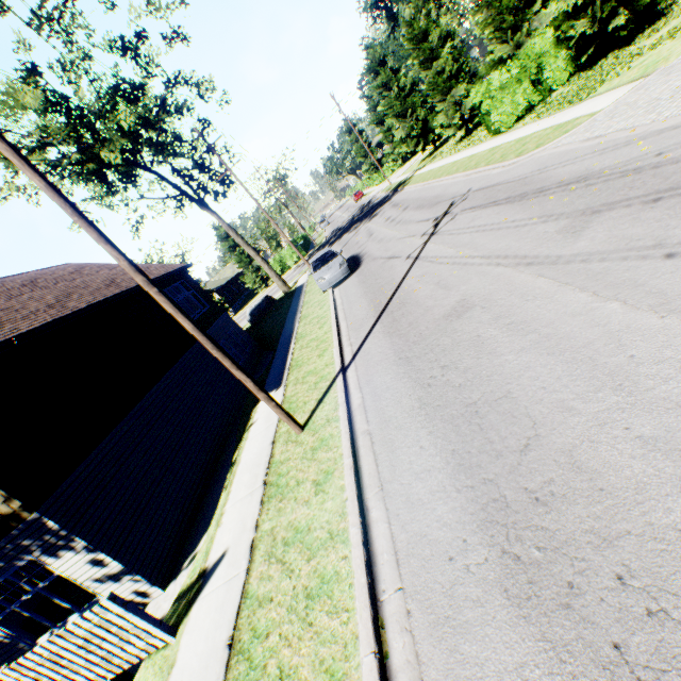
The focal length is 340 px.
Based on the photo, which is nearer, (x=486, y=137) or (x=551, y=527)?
(x=551, y=527)

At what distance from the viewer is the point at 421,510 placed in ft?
13.4

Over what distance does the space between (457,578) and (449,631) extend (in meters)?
0.42

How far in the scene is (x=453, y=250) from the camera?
10.1m

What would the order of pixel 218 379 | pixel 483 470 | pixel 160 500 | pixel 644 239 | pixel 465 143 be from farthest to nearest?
pixel 465 143 > pixel 218 379 > pixel 160 500 > pixel 644 239 > pixel 483 470

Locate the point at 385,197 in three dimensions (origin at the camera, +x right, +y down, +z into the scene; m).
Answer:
(4.79, -15.17, 36.09)

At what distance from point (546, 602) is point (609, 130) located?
1156 cm

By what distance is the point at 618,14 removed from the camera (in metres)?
14.6

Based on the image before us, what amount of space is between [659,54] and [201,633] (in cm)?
1980

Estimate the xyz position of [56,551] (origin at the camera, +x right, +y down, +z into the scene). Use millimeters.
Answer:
(-6392, 4761, 7676)

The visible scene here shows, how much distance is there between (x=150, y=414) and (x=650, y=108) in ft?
54.3

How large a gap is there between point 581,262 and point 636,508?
4252mm

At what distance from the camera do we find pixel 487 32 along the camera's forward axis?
23.2 metres

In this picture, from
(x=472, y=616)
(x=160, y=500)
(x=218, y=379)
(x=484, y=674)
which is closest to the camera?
(x=484, y=674)

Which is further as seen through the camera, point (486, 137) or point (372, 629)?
point (486, 137)

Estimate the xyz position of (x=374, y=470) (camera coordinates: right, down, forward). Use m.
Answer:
(0.51, 1.98, 5.18)

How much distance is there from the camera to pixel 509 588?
2930 mm

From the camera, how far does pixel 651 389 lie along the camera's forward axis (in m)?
3.38

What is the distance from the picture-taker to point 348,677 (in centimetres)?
313

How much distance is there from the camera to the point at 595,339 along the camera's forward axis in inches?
169

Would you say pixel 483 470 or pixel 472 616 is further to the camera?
pixel 483 470

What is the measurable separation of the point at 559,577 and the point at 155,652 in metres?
6.28

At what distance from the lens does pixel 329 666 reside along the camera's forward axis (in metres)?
3.31
